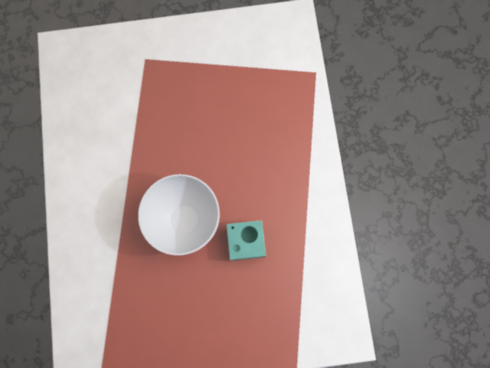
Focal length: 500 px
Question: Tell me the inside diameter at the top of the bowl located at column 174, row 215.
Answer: 15.0 cm

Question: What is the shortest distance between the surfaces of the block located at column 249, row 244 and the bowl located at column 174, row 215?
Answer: 1.9 cm

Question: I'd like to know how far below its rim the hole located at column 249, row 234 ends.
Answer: 4.1 cm

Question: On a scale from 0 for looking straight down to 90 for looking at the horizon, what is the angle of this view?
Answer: 12°

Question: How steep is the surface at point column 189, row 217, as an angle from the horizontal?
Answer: 0°

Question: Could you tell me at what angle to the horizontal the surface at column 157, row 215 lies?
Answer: 46°

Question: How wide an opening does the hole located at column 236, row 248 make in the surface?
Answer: 1.4 cm

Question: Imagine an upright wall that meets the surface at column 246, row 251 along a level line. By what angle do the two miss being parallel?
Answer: 90°

